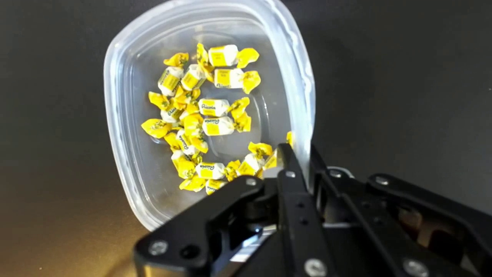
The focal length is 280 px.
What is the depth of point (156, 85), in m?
0.265
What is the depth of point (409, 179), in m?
0.306
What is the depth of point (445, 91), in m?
0.276
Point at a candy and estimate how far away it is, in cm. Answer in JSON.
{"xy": [229, 78], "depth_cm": 24.5}
